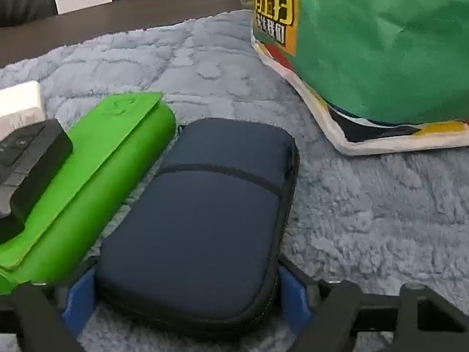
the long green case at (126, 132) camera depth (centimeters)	20
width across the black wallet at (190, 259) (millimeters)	61
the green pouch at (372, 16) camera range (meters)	0.16
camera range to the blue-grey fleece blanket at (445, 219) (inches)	6
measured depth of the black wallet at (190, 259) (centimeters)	13
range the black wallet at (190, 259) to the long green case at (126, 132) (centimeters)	9
